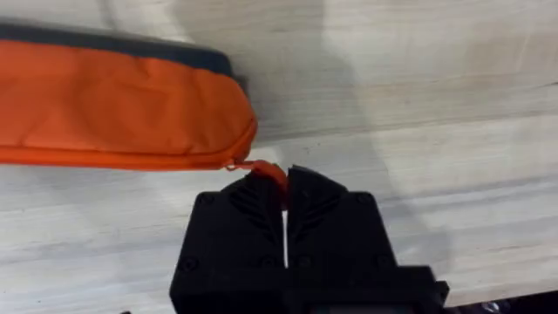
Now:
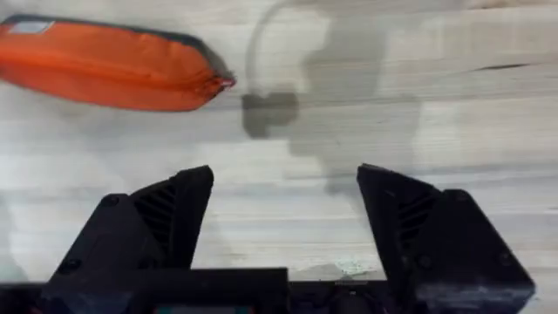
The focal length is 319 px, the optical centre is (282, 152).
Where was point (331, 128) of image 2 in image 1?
[382, 154]
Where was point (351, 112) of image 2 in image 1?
[408, 135]
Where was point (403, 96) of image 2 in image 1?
[467, 115]
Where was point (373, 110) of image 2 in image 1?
[432, 131]
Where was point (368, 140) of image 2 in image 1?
[419, 163]
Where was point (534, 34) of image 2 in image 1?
out of view
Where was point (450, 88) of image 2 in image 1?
[518, 105]
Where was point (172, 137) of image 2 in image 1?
[179, 177]
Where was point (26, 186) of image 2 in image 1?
out of view
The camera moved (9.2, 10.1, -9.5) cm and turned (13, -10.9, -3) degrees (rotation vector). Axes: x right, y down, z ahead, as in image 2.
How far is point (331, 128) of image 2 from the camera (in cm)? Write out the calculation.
In image 1: (382, 154)
Lens distortion: small
Corrected for the turn = (382, 154) rotated by (-13, 10.9, 3) degrees = (456, 239)
Disparity in x = 456 - 331 = 125 px
Pixels from centre = 456 - 282 = 174 px
Depth = (focal length · move right - pixels from centre · move ahead) / disparity = (319 · 9.2 - 174 · (-9.5)) / 125 = (2934.8 - (-1653)) / 125 = 4587.8 / 125 = 36.7 cm
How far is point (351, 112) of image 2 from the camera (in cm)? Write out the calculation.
In image 1: (408, 135)
Lens distortion: small
Corrected for the turn = (408, 135) rotated by (-13, 10.9, 3) degrees = (487, 219)
Disparity in x = 487 - 351 = 136 px
Pixels from centre = 487 - 282 = 205 px
Depth = (focal length · move right - pixels from centre · move ahead) / disparity = (319 · 9.2 - 205 · (-9.5)) / 136 = (2934.8 - (-1947.5)) / 136 = 4882.3 / 136 = 35.9 cm
